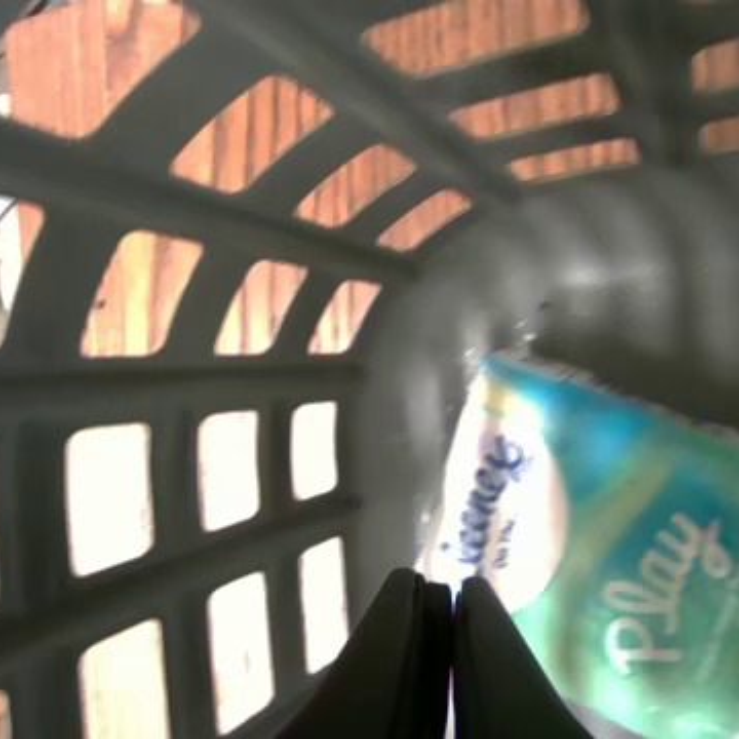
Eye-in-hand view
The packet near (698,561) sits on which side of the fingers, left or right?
Right.
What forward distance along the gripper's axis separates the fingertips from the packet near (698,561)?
0.010 meters.
